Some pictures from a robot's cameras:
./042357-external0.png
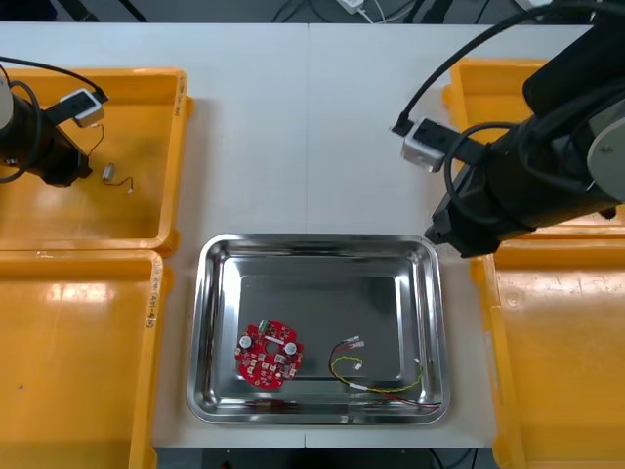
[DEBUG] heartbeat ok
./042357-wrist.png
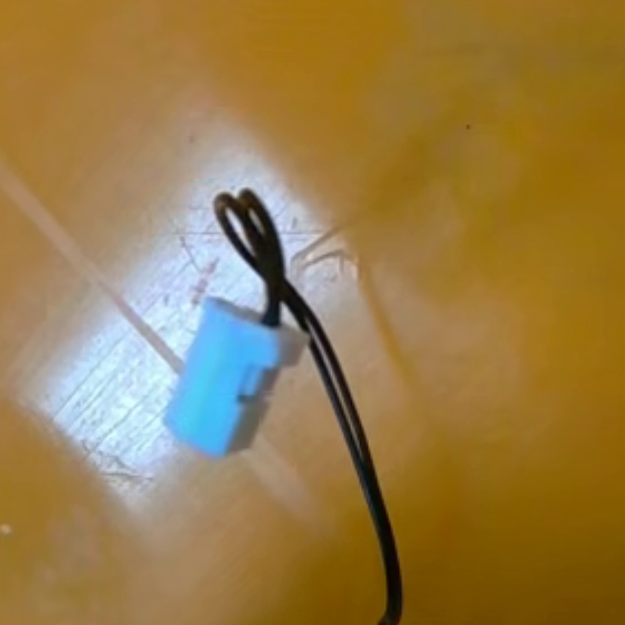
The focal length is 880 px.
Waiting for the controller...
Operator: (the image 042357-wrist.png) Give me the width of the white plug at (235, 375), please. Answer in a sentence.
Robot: I'd say 1.0 cm.
